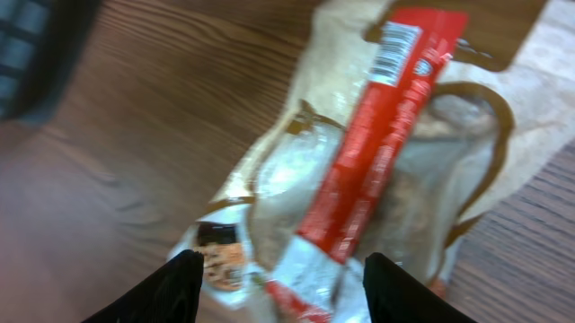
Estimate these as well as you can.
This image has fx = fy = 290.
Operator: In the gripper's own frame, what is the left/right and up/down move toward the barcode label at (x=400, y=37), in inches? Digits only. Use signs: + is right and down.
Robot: (+2.2, -2.6)
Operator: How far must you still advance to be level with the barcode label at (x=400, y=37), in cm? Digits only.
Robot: 8.3
